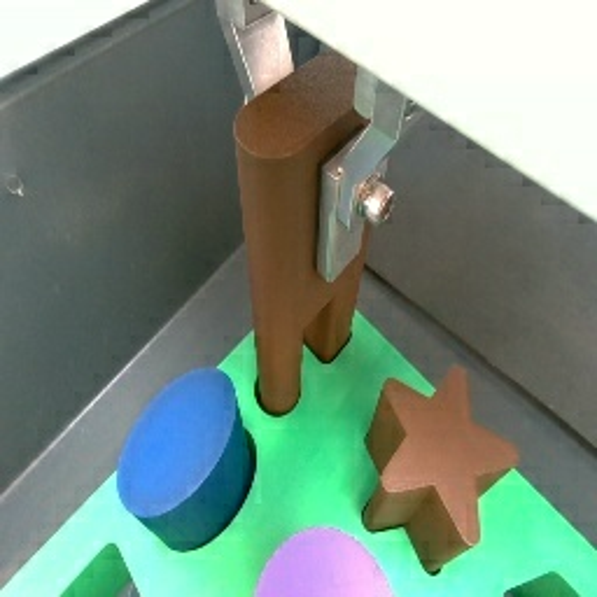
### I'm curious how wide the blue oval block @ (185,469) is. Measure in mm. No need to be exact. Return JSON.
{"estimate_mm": 55}

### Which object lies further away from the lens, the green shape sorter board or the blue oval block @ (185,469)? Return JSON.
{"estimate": "green shape sorter board"}

